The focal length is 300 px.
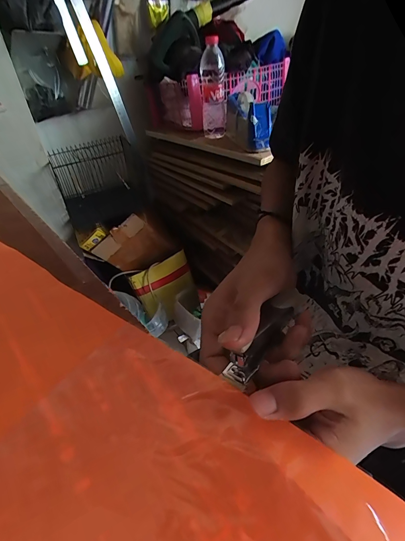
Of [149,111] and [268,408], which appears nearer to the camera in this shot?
[268,408]

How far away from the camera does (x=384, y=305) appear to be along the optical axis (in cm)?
23.0

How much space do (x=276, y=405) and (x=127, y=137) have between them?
90.0 centimetres

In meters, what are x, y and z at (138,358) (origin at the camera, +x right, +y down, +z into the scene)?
(-0.046, 0.063, 0.215)

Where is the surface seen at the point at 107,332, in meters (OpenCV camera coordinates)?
(-0.074, 0.048, 0.232)

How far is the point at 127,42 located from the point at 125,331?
0.941 meters

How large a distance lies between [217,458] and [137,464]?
0.045 meters

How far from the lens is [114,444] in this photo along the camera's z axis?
17.4cm

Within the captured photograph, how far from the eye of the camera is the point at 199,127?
857 mm

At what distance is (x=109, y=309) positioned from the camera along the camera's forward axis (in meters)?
0.253

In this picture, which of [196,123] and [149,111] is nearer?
[196,123]

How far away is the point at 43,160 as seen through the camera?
0.804 meters

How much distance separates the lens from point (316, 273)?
0.308 metres

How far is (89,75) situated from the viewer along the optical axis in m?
0.799

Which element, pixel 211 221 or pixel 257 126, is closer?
pixel 257 126

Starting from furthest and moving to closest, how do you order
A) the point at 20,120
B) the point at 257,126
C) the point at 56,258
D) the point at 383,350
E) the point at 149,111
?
the point at 149,111, the point at 20,120, the point at 257,126, the point at 56,258, the point at 383,350

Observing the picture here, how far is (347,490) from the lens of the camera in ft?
0.517

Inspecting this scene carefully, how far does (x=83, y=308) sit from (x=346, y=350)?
252mm

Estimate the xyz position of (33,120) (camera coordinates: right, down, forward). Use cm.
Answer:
(-45.2, -40.0, 80.3)

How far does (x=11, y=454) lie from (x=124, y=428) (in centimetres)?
6.3

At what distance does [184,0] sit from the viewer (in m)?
0.904

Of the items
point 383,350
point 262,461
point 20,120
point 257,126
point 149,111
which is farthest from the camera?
point 149,111

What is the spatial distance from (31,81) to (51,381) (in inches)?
34.31
